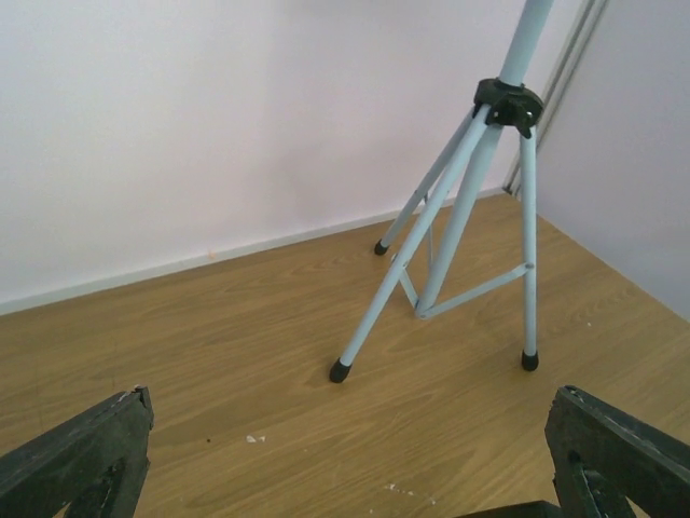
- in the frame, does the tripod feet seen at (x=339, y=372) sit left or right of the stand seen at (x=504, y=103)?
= left
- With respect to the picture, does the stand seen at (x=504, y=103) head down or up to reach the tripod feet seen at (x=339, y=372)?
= down
